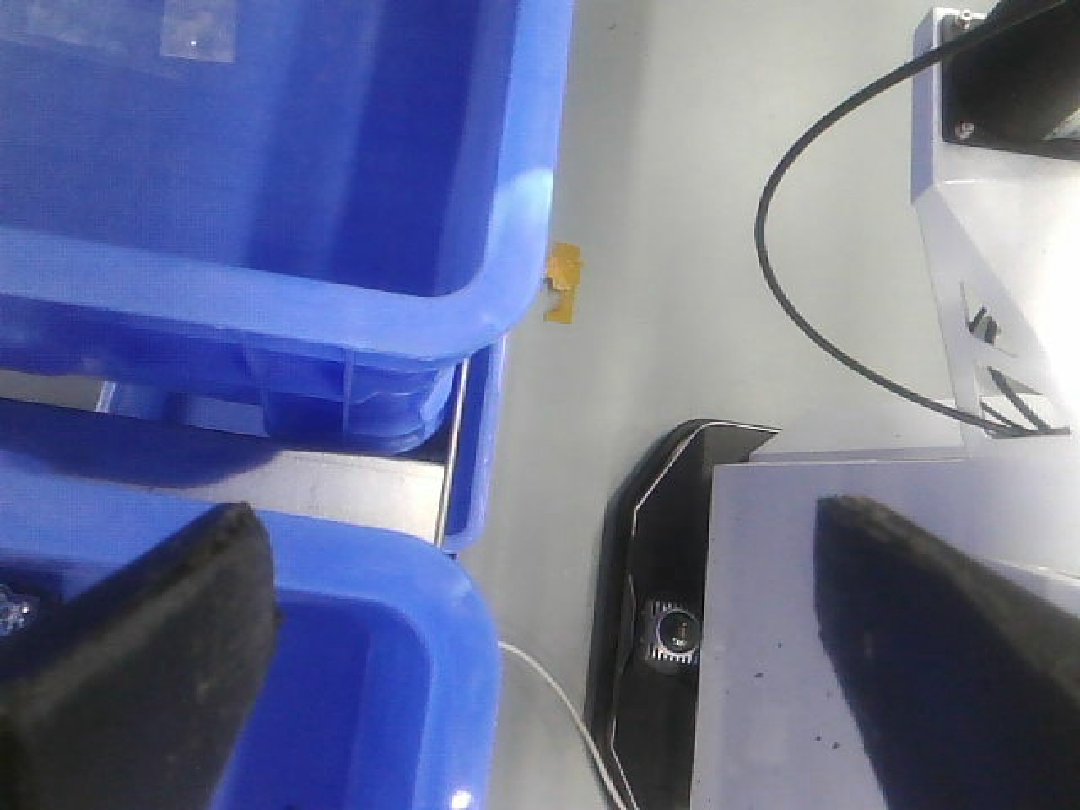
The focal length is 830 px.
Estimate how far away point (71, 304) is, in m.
0.177
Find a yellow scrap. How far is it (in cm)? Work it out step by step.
Position in the image: (564, 280)
Endpoints: (554, 321), (570, 243)
Size in the image = √((570 - 554)² + (321 - 243)²) = 80 px
True size ≈ 12.2 cm
Distance = focal length · true size / size in the image = 830 · 12.2 / 80 = 126.6 cm
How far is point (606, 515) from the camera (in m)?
1.100
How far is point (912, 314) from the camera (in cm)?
124.1
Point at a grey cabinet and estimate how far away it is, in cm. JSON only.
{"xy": [795, 642], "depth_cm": 74.6}
